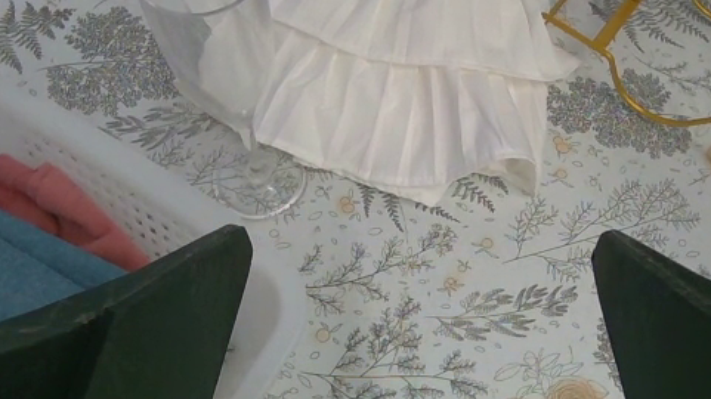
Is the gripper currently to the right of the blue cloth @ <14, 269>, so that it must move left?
Yes.
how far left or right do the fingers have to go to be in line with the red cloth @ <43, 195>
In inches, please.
Left: 8.5 inches.
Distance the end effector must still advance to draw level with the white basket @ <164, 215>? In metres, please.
Approximately 0.099 metres.
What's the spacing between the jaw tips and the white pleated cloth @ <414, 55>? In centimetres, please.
Approximately 30.7 centimetres.
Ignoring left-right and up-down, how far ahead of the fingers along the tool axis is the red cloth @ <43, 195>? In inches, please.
Approximately 4.5 inches.
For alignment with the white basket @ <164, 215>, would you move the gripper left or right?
Left.
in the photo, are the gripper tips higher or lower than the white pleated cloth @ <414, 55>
Lower.
